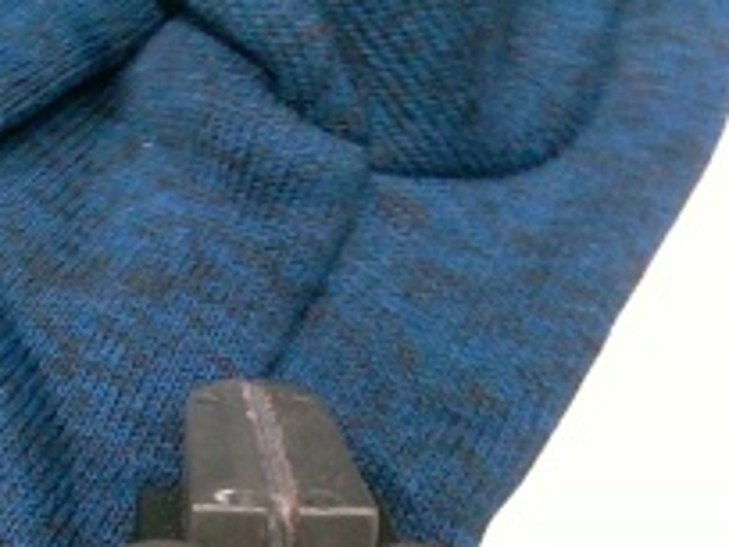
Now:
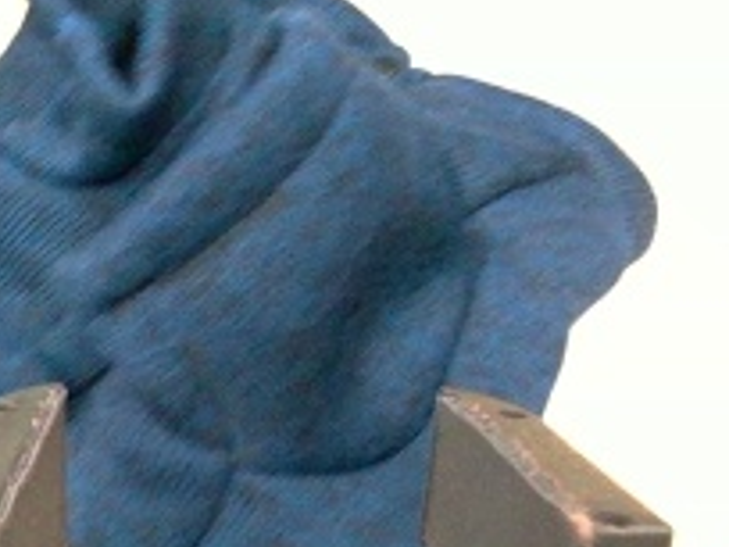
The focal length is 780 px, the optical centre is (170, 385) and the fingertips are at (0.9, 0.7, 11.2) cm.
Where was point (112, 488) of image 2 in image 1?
[218, 205]
